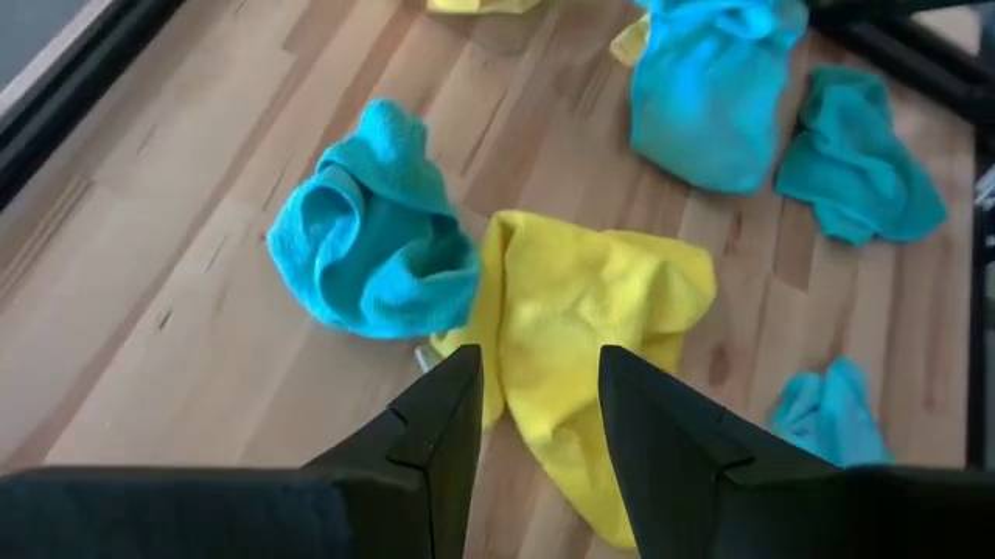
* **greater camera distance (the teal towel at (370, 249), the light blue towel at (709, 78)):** The light blue towel.
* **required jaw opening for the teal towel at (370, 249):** 0.11 m.
